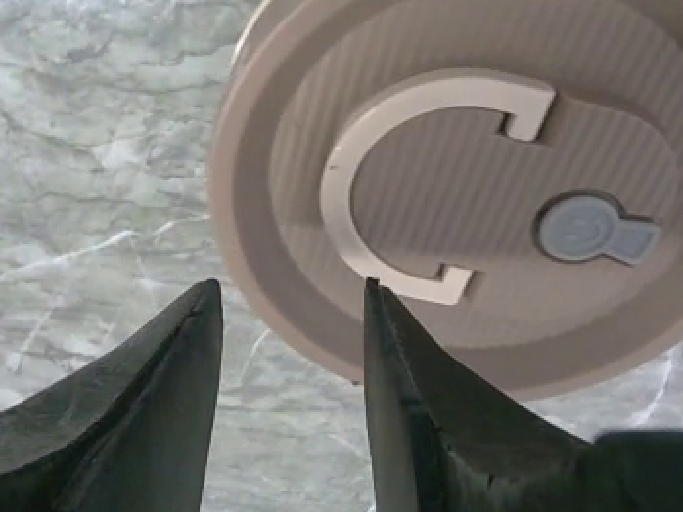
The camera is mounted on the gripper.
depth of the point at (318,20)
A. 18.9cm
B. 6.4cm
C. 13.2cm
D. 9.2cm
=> C
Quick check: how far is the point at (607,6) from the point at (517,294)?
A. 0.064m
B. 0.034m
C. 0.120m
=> A
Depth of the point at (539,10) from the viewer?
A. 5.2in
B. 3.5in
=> A
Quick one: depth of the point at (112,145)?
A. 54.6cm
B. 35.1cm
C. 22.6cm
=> C
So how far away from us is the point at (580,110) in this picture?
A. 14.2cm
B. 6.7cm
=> A
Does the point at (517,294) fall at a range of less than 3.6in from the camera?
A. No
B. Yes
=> A
